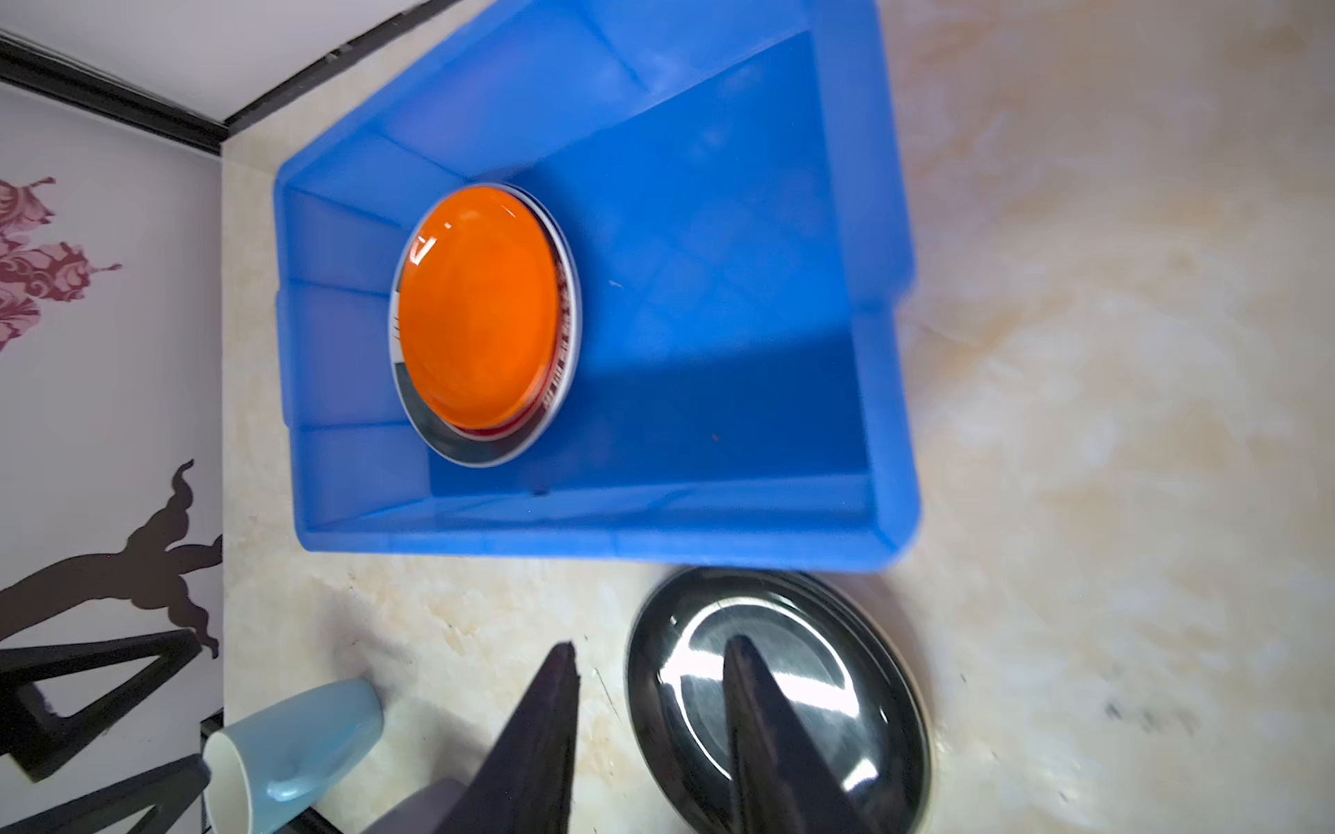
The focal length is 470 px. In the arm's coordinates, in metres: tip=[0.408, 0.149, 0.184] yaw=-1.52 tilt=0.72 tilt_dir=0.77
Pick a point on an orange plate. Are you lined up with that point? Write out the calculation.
Orange plate: pixel (480, 308)
Where the gripper would land if lowered vertically: (759, 562)
Gap right in the image ≈ -0.214 m
Gap up in the image ≈ 0.121 m
Image right, in the arm's axes = (cos(yaw), sin(yaw)) = (cos(-1.52), sin(-1.52)) = (0.051, -0.999)
Image up, in the arm's axes = (-sin(yaw), cos(yaw)) = (0.999, 0.051)
Move = gap right * image right + gap up * image up = -0.214 * (0.051, -0.999) + 0.121 * (0.999, 0.051) = (0.110, 0.220) m
Target = tip + move = (0.408, 0.149) + (0.110, 0.220) = (0.518, 0.369) m
Distance to move = sqrt(0.110^2 + 0.220^2) = 0.246 m
Lined up (within 0.02 m)? 0.246 >= 0.02, so no
